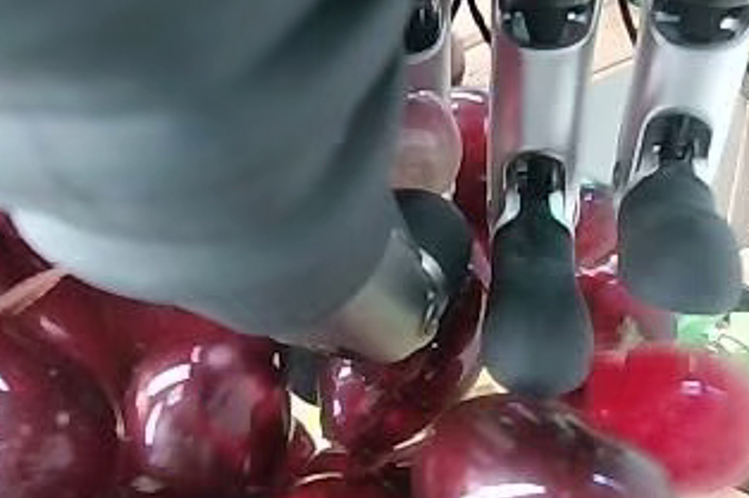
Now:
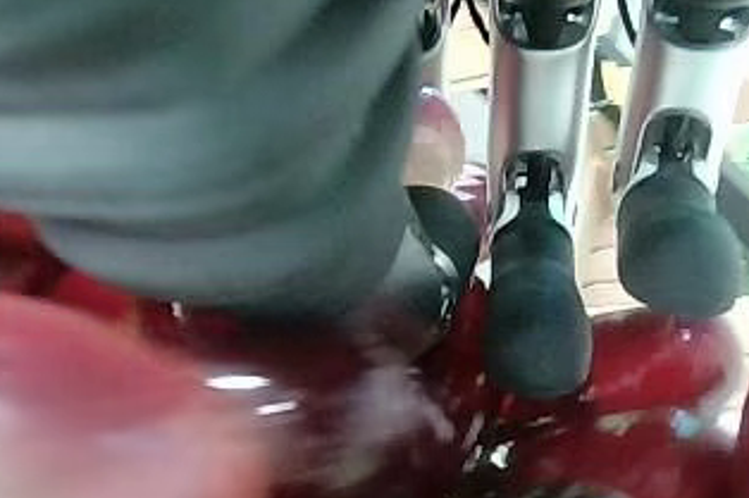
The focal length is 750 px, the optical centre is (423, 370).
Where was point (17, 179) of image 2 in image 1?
on the gripper
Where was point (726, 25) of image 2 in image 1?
on the gripper
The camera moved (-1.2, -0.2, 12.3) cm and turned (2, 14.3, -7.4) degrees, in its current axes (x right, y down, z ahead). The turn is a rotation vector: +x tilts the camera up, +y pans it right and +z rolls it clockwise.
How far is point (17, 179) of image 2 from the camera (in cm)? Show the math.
In image 1: it moves with the camera, so can't triangulate
Depth by eye ~ 6.0 cm
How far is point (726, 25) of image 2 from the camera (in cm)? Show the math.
In image 1: it moves with the camera, so can't triangulate
Depth by eye ~ 11.5 cm
